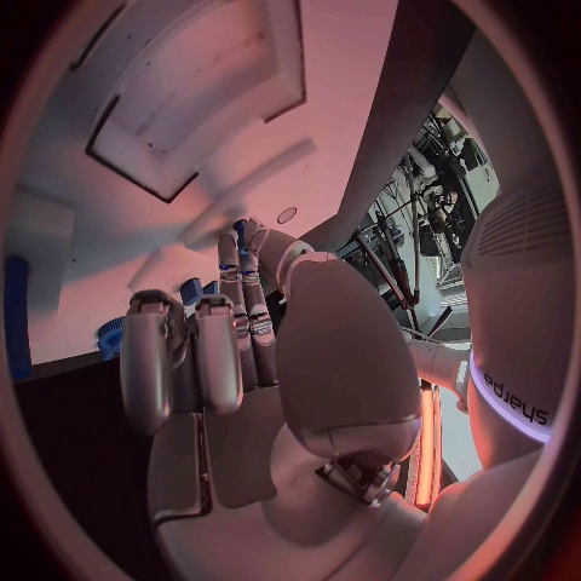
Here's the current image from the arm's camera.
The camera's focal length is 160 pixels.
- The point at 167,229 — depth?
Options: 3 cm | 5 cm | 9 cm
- 9 cm
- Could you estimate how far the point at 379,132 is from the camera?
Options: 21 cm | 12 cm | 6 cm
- 12 cm
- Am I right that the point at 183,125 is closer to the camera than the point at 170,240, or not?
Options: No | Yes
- Yes
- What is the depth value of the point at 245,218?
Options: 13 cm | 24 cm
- 13 cm
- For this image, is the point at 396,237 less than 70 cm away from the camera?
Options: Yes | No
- No
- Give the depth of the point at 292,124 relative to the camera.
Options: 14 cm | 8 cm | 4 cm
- 8 cm
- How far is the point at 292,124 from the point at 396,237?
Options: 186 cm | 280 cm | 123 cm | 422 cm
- 186 cm
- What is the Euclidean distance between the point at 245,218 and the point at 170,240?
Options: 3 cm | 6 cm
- 6 cm
